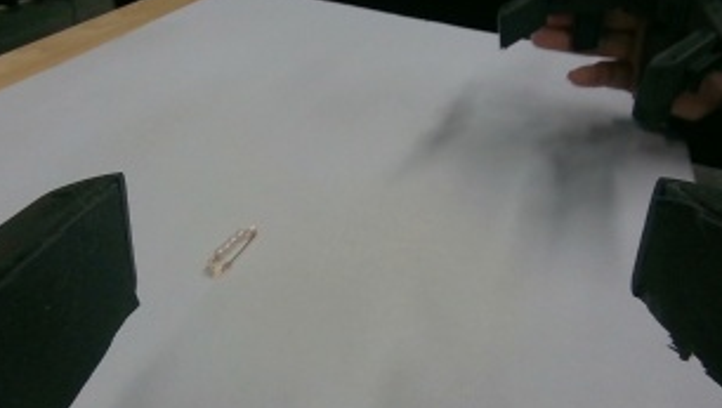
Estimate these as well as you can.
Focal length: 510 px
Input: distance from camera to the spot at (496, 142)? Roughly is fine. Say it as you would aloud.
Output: thirty-eight centimetres
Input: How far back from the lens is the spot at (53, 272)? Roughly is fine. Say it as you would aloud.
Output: seven centimetres
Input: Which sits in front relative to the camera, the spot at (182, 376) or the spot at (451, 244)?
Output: the spot at (182, 376)
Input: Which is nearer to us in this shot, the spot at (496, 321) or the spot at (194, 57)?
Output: the spot at (496, 321)
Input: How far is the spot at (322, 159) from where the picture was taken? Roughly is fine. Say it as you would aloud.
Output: thirty-four centimetres
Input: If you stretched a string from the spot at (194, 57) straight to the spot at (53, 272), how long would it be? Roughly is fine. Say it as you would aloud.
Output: forty-three centimetres
